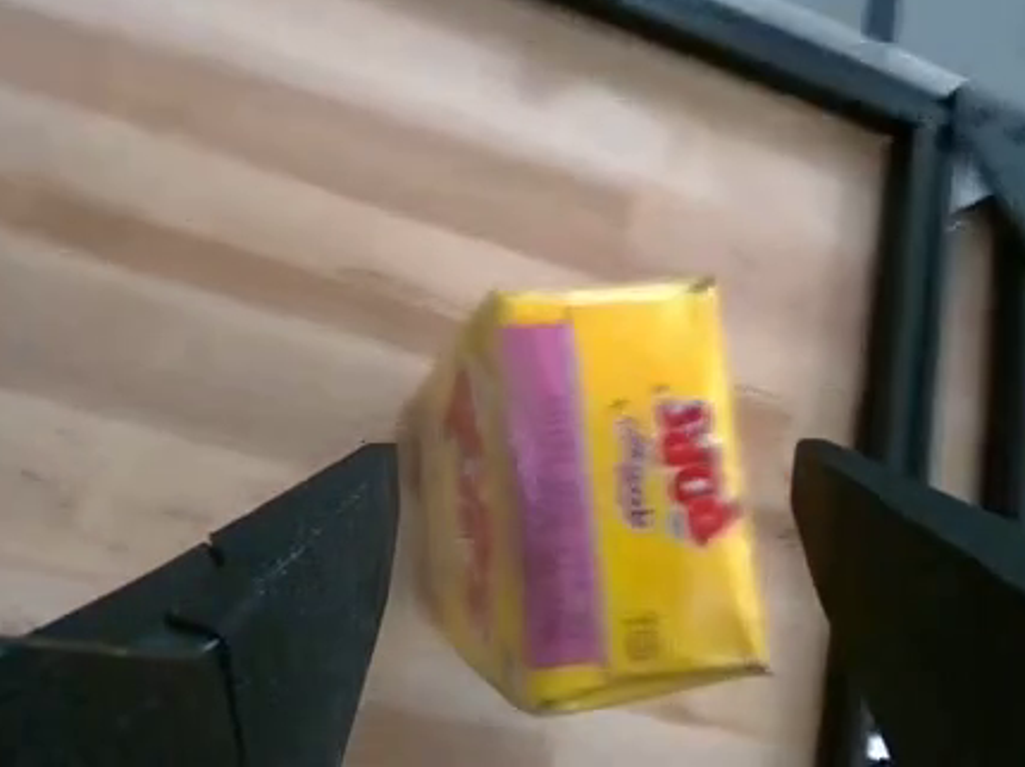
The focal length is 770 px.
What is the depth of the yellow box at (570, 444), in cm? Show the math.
True span ~ 6.8 cm
Endpoints: (548, 293), (609, 703)
Span in pixels = sqrt((609 - 548)**2 + (703 - 293)**2) = 415 px
Depth = focal length * true span / span in pixels = 770 * 6.8 / 415 = 12.6 cm
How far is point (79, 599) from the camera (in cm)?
21.0
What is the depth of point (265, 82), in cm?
25.7
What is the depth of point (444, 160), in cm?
26.8
